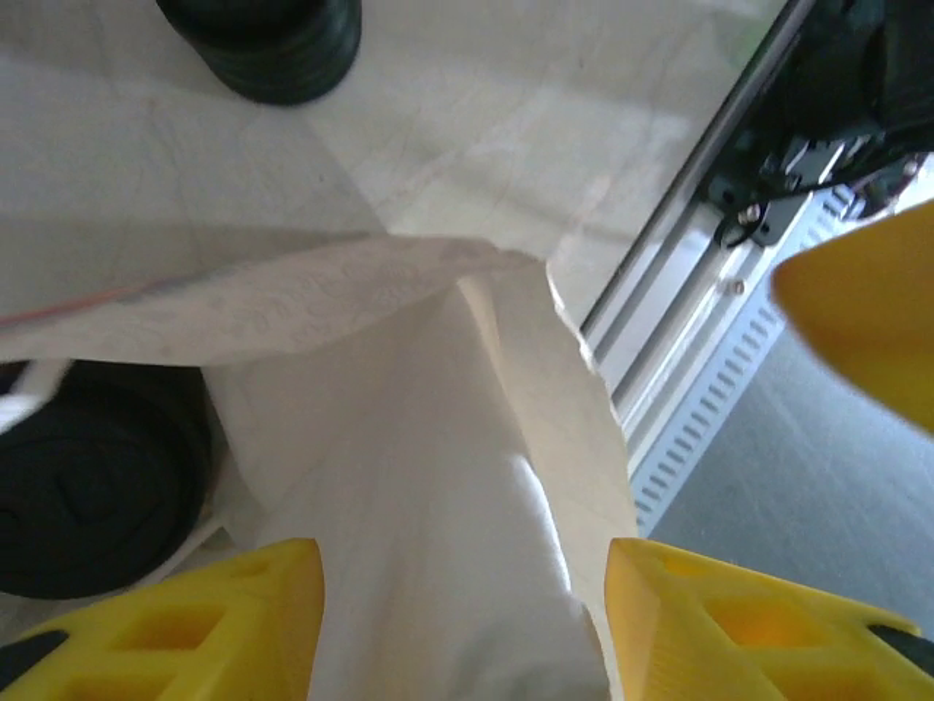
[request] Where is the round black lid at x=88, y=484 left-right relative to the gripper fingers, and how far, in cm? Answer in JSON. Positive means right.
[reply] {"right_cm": -12.9}
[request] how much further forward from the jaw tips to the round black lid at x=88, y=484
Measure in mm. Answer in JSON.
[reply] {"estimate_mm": 90}
